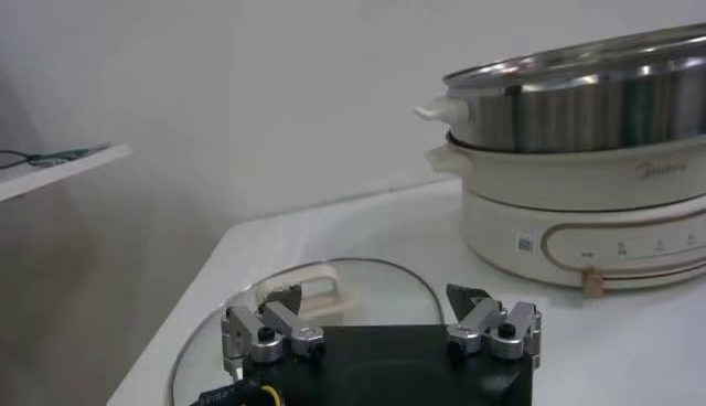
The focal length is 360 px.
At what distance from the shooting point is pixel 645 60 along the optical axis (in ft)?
0.883

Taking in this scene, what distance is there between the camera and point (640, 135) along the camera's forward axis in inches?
11.28

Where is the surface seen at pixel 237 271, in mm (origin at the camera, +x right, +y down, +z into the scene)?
(-181, 100, 552)

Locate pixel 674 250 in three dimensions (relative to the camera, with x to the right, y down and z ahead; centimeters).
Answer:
(28.4, 4.0, 32.0)

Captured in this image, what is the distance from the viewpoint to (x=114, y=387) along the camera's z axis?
898 mm

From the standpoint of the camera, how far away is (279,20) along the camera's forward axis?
642mm

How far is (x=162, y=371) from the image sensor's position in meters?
0.375

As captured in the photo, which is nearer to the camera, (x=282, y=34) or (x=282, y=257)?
(x=282, y=257)

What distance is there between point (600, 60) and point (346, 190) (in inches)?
20.75

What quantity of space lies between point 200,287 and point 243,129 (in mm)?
320

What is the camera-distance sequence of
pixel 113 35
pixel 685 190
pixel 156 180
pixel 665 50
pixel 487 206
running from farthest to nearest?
pixel 156 180 → pixel 113 35 → pixel 487 206 → pixel 685 190 → pixel 665 50

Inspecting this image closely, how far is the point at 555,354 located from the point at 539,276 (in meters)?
0.093

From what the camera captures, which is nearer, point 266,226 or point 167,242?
point 266,226

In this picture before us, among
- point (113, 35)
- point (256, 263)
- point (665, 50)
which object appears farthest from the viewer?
point (113, 35)

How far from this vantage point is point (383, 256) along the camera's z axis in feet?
1.684

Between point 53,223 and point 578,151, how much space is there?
3.076ft

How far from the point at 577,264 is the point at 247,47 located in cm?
61.8

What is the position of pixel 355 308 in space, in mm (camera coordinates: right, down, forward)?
(-1, 115, 411)

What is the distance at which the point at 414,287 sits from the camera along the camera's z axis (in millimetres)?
427

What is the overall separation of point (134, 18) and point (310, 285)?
23.21 inches

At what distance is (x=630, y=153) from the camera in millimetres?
292

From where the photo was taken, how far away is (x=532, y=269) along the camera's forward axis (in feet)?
1.237

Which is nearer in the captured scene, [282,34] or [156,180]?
[282,34]
